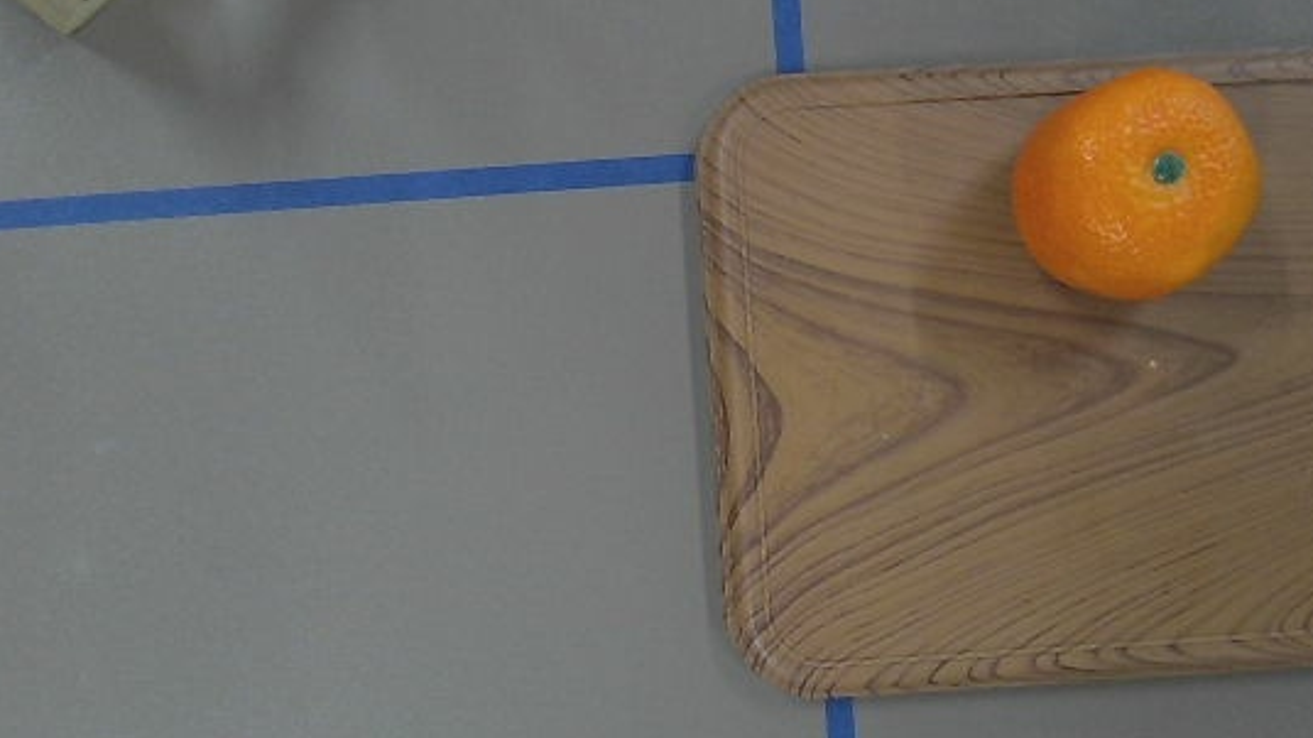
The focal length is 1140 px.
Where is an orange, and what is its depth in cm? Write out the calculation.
Location: (1137, 180)
Edge pixels: (1087, 91), (1185, 286)
Span in the image = √((1185 - 1087)² + (286 - 91)²) = 218 px
Real span ≈ 6.8 cm
Depth = focal length · real span / span in the image = 1140 · 6.8 / 218 = 35.6 cm
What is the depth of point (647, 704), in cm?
40.1
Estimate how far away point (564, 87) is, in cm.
40.7
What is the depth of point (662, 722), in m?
0.40
